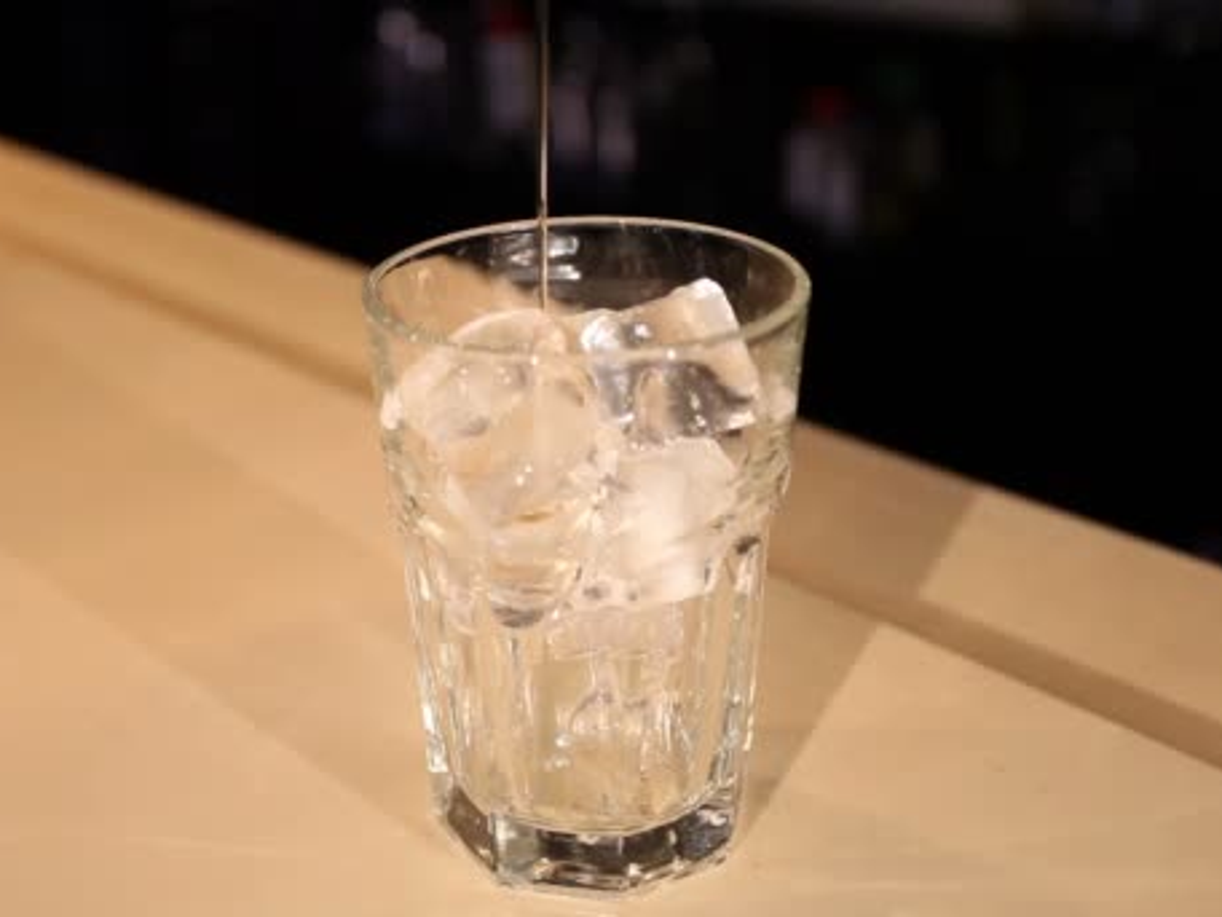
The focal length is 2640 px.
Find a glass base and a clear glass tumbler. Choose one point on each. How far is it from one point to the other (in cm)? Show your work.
Glass base: at (590, 851), depth ≈ 52.6 cm
Clear glass tumbler: at (585, 529), depth ≈ 51.0 cm
Gap in the image plane ≈ 6.4 cm
Depth gap = 52.6 - 51.0 = 1.6 cm
Distance = √(gap in the image plane² + depth gap²) = √(6.4² + 1.6²) = 6.6 cm
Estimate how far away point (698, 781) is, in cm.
53.7
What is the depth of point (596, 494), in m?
0.51
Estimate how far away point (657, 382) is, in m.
0.50
